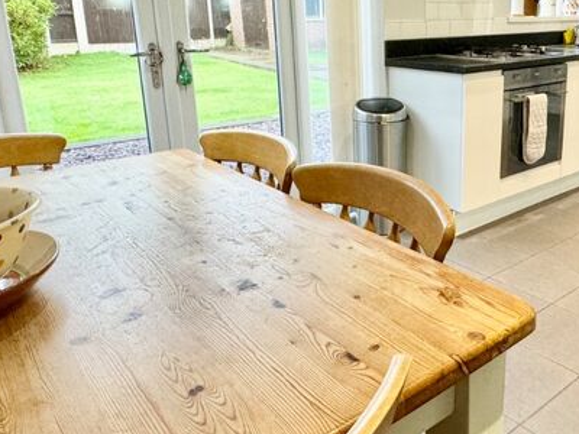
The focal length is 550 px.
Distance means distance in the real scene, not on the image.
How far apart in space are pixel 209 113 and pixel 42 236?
6.34 feet

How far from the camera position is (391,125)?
9.49 feet

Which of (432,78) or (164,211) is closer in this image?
(164,211)

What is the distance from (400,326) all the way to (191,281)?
1.14ft

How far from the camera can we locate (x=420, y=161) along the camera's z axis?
2997 mm

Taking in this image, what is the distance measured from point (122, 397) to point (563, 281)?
7.04 ft

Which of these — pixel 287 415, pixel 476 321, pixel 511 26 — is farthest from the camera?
pixel 511 26

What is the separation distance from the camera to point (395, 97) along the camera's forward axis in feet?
10.1

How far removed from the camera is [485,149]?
273 centimetres

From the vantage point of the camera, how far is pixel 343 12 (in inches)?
115

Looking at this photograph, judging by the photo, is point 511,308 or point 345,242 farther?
point 345,242

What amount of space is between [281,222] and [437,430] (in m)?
0.49

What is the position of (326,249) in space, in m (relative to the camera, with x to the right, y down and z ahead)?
(0.08, 0.05, 0.97)

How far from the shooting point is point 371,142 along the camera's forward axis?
9.69ft

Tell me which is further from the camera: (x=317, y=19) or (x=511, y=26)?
(x=511, y=26)

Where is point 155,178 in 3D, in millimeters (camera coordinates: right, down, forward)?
(-302, -103, 1443)

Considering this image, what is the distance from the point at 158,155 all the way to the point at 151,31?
1201 millimetres

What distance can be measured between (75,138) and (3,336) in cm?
198

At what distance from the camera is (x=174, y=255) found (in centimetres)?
101

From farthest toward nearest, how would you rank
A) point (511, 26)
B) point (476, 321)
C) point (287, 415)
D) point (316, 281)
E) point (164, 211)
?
point (511, 26) > point (164, 211) > point (316, 281) > point (476, 321) > point (287, 415)

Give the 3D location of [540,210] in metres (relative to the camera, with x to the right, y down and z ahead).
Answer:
(1.55, -0.04, 3.12)

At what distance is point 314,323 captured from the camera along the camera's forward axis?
76cm

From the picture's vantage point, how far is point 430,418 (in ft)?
2.42
